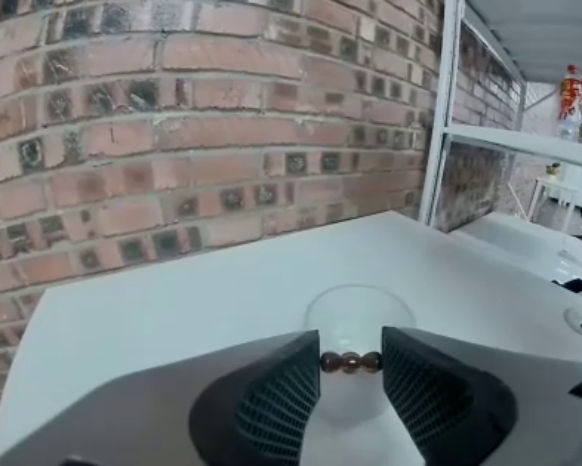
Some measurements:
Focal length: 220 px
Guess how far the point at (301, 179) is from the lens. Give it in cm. Its depth is about 45.4 centimeters.
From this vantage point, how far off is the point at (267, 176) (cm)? 42.3 centimeters, roughly.
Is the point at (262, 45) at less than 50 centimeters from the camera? Yes
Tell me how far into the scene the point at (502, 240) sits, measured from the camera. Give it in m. The camera is 0.686 meters from the point at (502, 240).
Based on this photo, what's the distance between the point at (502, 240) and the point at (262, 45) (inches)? My estimate is 43.1 inches.
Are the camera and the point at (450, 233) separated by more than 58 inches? No
